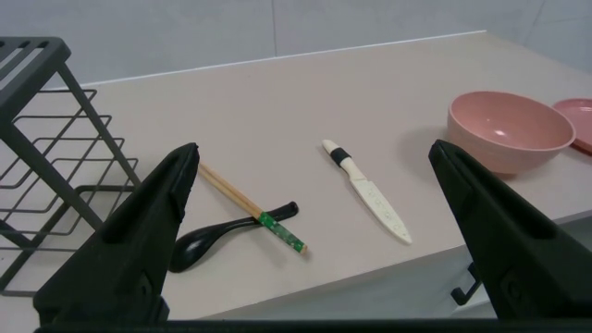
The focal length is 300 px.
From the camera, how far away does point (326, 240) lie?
351 millimetres

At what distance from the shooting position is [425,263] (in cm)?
33.7

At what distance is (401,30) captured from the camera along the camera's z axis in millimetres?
815

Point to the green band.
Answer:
[281,231]

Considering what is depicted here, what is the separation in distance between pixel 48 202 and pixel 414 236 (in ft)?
1.559

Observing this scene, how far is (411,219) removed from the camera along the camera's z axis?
36.9 cm

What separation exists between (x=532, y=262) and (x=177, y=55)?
77.2cm

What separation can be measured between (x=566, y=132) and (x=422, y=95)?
0.834 ft

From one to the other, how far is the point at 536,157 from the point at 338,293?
0.284 m

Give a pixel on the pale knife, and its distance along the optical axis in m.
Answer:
(368, 191), 0.393 m

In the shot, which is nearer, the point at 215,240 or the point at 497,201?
the point at 497,201

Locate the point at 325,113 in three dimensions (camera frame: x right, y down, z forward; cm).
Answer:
(5.6, -10.8, 56.0)

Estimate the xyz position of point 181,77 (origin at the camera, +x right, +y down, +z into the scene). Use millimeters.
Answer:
(-262, -219, 701)

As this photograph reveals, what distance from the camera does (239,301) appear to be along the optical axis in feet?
0.988

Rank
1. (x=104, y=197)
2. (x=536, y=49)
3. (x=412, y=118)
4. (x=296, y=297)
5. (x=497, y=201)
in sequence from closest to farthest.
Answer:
(x=497, y=201), (x=296, y=297), (x=104, y=197), (x=412, y=118), (x=536, y=49)

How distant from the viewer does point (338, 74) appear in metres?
0.684

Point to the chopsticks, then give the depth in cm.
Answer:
(242,200), 37.8 cm

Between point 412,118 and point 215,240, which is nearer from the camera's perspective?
point 215,240

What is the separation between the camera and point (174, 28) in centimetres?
66.7

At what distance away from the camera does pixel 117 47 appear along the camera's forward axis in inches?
26.05
